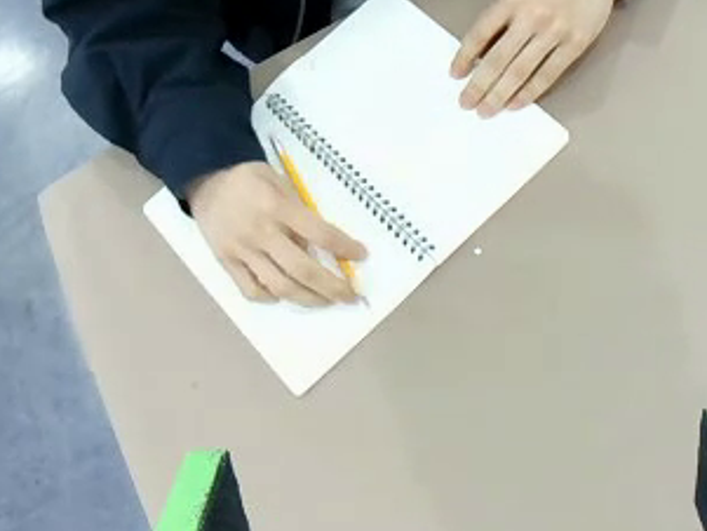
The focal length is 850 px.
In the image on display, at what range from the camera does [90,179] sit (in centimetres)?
70.8

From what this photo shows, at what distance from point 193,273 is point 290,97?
16.2 cm

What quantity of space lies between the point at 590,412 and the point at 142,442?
1.094 ft

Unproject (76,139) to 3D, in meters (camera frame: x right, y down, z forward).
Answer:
(-0.614, -0.270, 1.798)

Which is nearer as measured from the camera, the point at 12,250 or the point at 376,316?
the point at 376,316

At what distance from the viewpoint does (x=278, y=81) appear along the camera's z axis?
0.69 m

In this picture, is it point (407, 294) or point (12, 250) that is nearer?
point (407, 294)

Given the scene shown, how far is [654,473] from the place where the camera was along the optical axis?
1.773 feet

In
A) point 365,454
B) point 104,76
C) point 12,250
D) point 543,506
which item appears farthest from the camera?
point 12,250

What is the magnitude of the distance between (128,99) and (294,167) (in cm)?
14.1

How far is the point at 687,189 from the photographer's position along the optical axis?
0.58 metres

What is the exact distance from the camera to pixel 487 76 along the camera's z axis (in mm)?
620

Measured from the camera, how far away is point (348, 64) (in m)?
0.68

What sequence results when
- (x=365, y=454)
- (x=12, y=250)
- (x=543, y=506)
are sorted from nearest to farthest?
1. (x=543, y=506)
2. (x=365, y=454)
3. (x=12, y=250)

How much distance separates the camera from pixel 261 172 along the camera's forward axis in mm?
605

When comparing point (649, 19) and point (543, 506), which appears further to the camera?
point (649, 19)

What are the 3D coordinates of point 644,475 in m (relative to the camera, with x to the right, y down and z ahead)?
(0.195, 0.145, 0.541)

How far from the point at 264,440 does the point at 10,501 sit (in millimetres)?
1241

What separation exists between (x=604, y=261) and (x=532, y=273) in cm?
5.3

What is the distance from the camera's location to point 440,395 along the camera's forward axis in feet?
1.94

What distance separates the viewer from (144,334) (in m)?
0.66

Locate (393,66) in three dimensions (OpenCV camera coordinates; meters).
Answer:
(0.031, -0.158, 0.665)

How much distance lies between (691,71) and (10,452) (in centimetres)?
151.8
